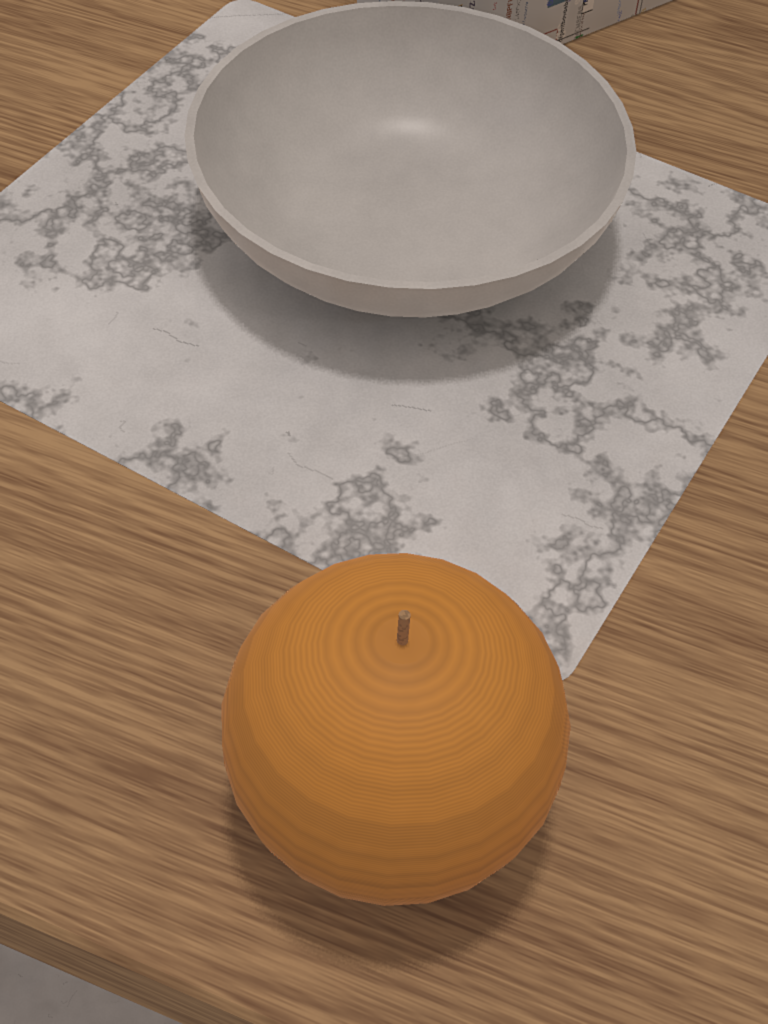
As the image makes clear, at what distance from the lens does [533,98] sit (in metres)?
0.514

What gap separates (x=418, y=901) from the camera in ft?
1.071

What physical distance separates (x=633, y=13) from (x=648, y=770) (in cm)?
34.3

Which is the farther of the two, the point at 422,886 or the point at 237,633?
the point at 237,633

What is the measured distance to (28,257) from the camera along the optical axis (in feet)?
1.602

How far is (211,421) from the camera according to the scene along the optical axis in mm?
446

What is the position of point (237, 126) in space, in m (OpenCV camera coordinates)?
(-0.051, -0.134, 0.498)

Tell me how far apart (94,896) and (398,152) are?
0.293 m

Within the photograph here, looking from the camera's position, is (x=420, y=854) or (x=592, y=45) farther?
(x=592, y=45)

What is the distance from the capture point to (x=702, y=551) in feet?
1.387

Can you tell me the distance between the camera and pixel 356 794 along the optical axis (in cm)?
30.2

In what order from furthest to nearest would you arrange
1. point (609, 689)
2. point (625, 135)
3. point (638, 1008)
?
point (625, 135), point (609, 689), point (638, 1008)

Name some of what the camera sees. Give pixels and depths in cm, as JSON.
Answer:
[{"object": "bowl", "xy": [409, 156], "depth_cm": 52.1}]

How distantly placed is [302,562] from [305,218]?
5.66 inches

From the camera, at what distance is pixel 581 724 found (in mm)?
386

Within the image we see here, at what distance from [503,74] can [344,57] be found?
0.191ft

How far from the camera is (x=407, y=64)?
0.524 meters

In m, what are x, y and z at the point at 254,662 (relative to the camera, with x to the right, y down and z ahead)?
(-0.029, 0.034, 0.321)
